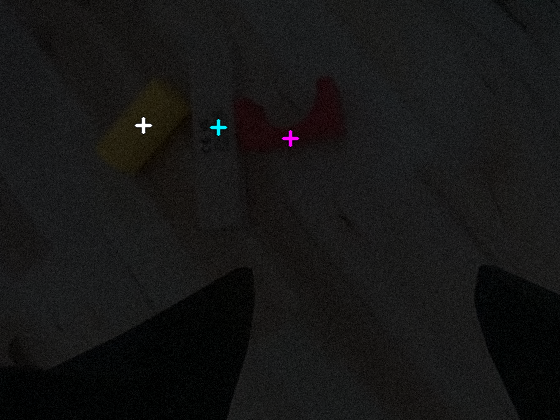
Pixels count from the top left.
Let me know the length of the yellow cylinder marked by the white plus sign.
Approximately 0.067 m.

